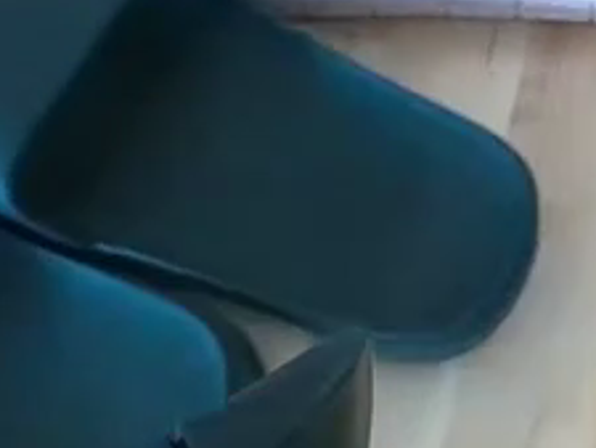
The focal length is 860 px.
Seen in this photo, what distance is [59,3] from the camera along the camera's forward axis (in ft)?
0.90

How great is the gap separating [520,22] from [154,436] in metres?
0.18

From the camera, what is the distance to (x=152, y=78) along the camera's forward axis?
0.28 meters

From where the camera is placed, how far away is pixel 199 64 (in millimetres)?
285

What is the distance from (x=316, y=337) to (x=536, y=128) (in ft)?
0.33

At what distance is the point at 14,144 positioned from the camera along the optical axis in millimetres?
262

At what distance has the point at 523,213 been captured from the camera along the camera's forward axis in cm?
25.7

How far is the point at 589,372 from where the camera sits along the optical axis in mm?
258

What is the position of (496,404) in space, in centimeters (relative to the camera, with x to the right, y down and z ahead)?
(6.2, 5.6, 26.2)

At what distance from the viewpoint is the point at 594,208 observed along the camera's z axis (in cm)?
27.1

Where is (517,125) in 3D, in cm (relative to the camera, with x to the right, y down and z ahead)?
(7.5, -3.4, 28.6)

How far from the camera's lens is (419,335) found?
250 millimetres

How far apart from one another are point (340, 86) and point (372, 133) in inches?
0.75

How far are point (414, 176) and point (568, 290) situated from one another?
0.06 metres

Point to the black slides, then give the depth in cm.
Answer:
(139,184), 27.4 cm
